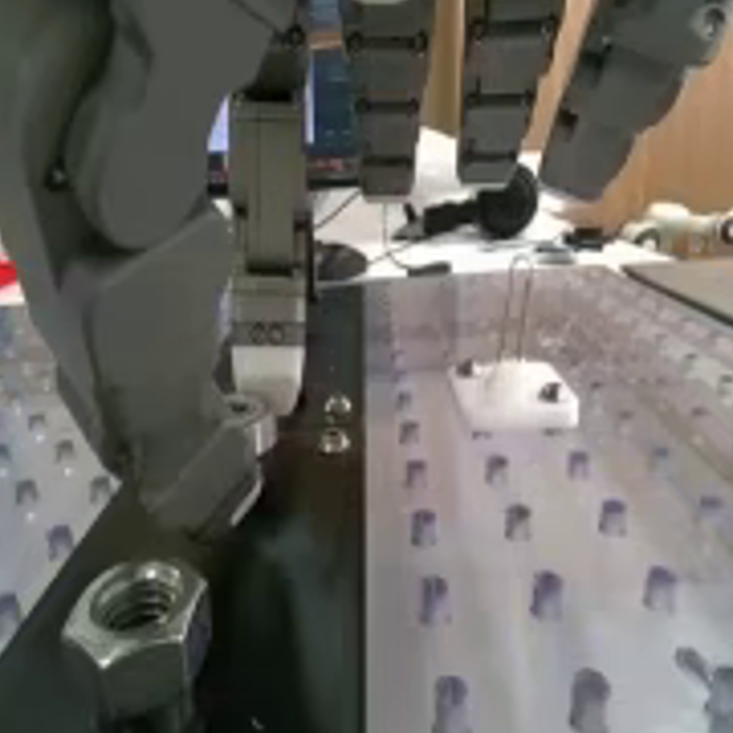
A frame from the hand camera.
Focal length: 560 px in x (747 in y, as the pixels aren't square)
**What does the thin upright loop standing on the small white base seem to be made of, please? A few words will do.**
Thin metal wire

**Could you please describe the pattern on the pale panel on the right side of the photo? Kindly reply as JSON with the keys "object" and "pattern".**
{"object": "pale panel", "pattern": "rows of evenly spaced holes"}

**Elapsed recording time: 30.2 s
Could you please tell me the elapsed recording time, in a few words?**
30.2 seconds

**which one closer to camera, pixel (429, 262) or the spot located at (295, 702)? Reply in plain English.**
Comparing pixel (429, 262) and the spot located at (295, 702), the smaller distance from the camera belongs to the spot located at (295, 702).

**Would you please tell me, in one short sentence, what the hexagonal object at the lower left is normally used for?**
It is normally threaded onto a bolt to fasten parts together.

